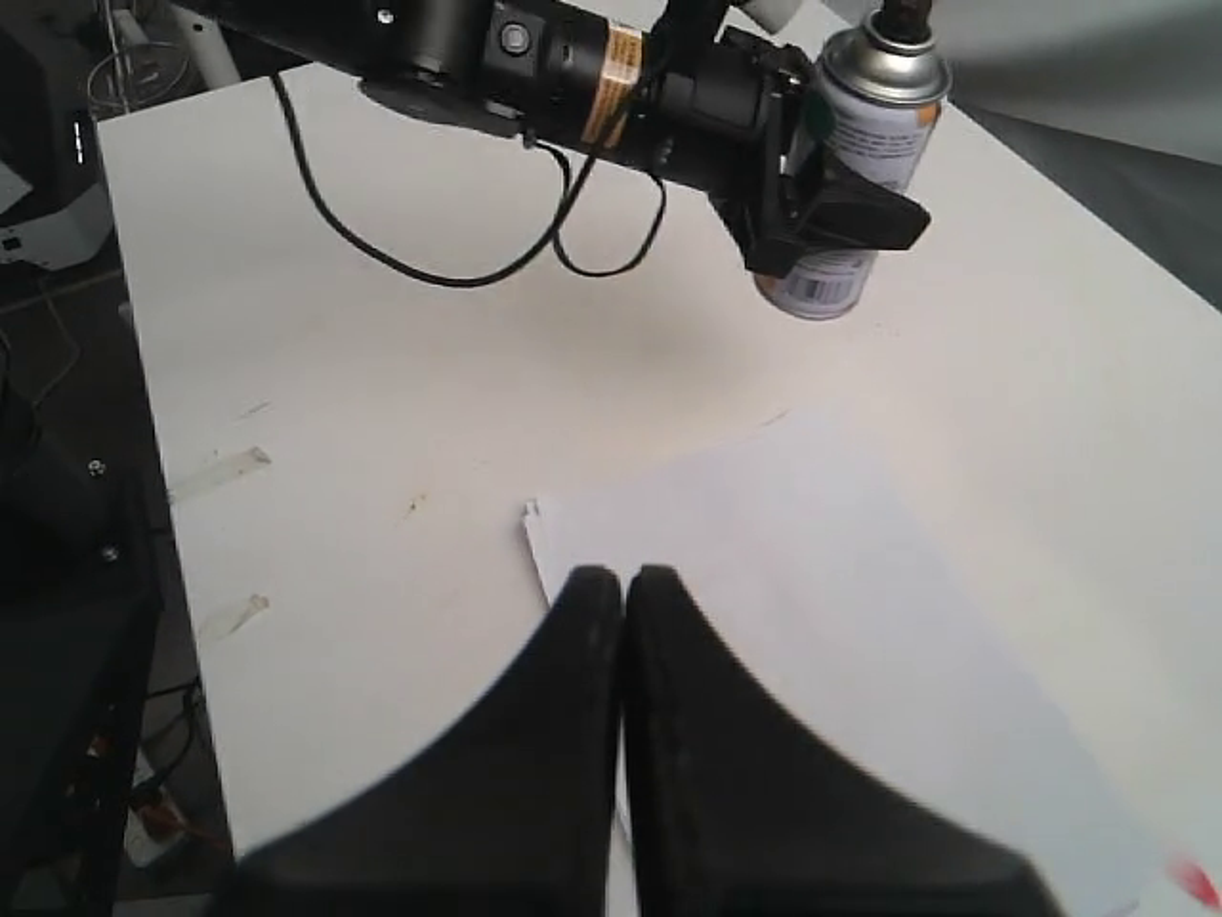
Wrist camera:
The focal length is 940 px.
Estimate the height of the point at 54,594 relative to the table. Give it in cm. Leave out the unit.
1.8
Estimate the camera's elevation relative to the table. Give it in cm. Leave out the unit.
49.1
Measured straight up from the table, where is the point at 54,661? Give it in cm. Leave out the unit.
1.5
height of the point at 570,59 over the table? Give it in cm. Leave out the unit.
27.8
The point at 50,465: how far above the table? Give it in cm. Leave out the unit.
8.3
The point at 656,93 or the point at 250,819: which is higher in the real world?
point at 656,93
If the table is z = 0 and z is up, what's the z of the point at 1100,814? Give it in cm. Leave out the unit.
0.0
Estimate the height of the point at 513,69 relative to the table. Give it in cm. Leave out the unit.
27.9
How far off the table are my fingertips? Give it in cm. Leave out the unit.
37.8
